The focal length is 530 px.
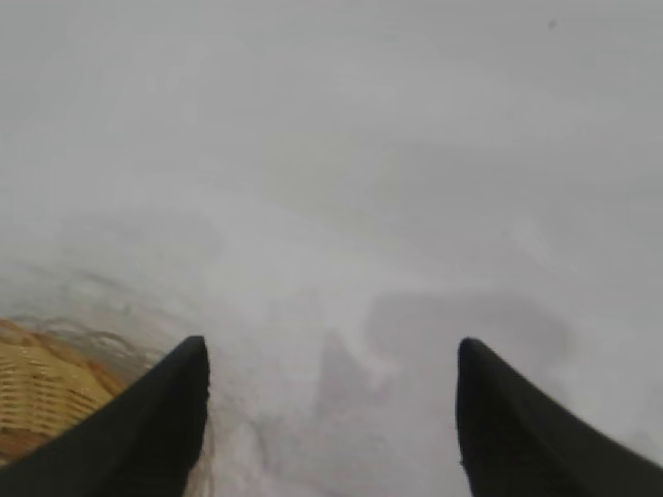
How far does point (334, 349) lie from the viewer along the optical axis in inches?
9.40

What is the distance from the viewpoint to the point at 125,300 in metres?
0.270

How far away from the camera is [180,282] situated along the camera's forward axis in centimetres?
26.6

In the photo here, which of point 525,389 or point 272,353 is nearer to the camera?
point 525,389

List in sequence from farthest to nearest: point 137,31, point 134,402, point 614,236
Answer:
point 137,31, point 614,236, point 134,402

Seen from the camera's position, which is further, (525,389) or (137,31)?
(137,31)

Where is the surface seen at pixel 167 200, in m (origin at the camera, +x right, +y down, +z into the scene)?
(-0.089, -0.020, 0.282)

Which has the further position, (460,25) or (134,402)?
(460,25)

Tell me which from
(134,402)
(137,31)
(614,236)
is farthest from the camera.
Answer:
(137,31)

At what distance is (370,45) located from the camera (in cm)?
28.2

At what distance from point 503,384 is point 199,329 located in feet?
0.611

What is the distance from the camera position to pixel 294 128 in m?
0.278

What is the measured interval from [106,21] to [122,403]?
12.15 inches

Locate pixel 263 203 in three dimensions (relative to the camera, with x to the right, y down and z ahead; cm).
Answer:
(-3.6, -1.7, 26.9)

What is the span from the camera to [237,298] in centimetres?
25.7

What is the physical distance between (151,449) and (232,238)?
0.605ft

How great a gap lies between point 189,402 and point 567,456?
6.8cm

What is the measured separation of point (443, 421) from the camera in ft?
0.722

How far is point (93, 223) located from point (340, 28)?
17.0 cm

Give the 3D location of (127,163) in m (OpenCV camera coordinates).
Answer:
(-0.114, -0.041, 0.295)

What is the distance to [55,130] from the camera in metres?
0.313

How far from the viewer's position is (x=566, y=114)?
0.811ft

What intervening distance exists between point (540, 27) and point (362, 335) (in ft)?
0.569
